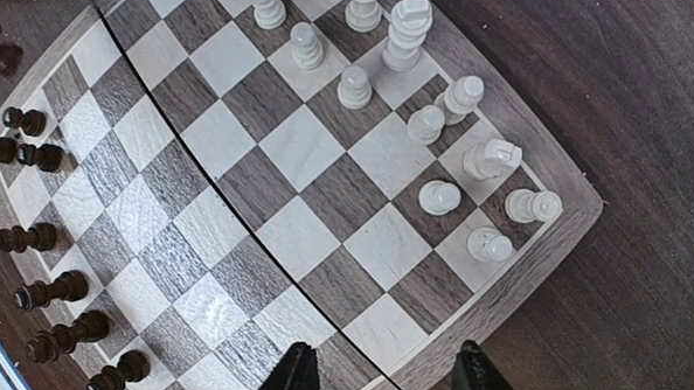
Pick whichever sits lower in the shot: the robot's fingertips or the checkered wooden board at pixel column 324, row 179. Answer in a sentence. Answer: In the shot, the robot's fingertips appear lower than the checkered wooden board at pixel column 324, row 179.
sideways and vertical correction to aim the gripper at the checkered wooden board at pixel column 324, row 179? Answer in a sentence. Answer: Move 2.7 centimetres left and 0.1 centimetres up.
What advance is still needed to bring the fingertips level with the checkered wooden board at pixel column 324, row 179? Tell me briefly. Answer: Close to 9.8 centimetres.
